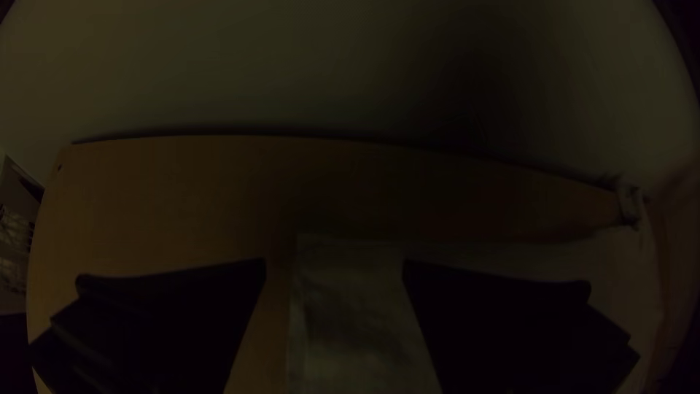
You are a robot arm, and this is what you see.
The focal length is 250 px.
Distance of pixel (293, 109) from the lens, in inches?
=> approximately 6.3 in
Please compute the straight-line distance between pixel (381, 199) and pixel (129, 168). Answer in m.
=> approximately 0.180 m
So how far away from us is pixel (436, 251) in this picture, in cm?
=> approximately 13.0 cm
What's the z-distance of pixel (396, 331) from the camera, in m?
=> approximately 0.112 m
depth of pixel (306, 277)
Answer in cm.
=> approximately 12.1 cm
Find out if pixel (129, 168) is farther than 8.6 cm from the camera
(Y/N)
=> Y
